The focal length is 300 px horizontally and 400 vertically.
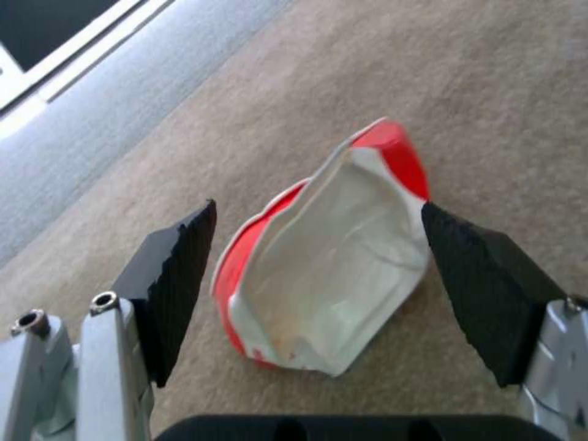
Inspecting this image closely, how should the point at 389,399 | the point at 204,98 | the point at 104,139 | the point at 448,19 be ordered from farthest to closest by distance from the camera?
the point at 104,139 → the point at 204,98 → the point at 448,19 → the point at 389,399

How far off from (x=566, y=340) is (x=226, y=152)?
0.372m

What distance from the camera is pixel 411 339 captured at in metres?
0.162

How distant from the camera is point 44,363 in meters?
0.071

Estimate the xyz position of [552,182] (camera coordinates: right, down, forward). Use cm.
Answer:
(15.3, -1.7, 17.5)

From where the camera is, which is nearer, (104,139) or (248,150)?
(248,150)

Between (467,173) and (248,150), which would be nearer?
(467,173)

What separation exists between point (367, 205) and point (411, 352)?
0.064 m

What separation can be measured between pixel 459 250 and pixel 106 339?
111 mm

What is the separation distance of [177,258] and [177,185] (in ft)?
1.103

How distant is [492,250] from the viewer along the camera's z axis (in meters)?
0.093

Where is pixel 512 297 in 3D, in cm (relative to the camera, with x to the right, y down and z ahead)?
(6.1, 1.6, 8.3)

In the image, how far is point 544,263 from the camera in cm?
15.4

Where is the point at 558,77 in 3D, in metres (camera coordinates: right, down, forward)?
(0.192, -0.078, 0.215)

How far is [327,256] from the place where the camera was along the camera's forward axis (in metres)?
0.158

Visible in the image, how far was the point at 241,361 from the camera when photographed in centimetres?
20.4

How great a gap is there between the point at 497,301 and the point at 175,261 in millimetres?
101

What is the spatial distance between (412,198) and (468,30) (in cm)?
23.5

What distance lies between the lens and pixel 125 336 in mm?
75

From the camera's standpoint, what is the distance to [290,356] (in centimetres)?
15.9

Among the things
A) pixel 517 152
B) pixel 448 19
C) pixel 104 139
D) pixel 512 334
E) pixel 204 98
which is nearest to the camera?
pixel 512 334

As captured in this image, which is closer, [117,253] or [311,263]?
[311,263]

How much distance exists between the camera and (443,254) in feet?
0.378
